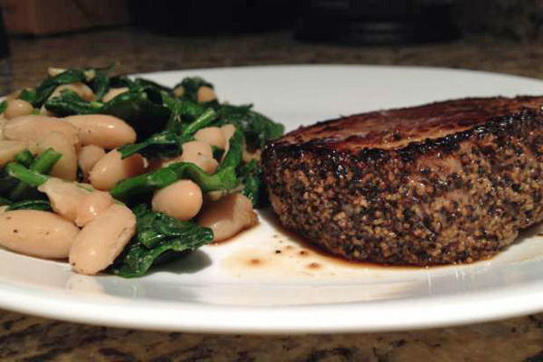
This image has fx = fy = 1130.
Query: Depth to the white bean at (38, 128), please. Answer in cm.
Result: The white bean at (38, 128) sits about 26.2 cm away.
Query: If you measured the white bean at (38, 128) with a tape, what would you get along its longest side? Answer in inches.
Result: Looks like 0.7 in.
